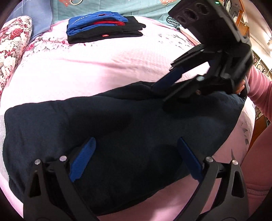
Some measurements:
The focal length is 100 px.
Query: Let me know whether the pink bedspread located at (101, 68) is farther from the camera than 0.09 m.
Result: Yep
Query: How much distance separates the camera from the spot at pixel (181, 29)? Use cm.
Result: Estimated at 56.5 cm.
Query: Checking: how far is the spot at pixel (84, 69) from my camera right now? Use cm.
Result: I'd say 18.7 cm.
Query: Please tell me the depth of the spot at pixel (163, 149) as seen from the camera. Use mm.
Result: About 107 mm from the camera.
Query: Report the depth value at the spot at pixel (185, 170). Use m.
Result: I'd say 0.095 m.
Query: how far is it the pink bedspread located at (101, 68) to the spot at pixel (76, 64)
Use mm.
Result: Looks like 63 mm.
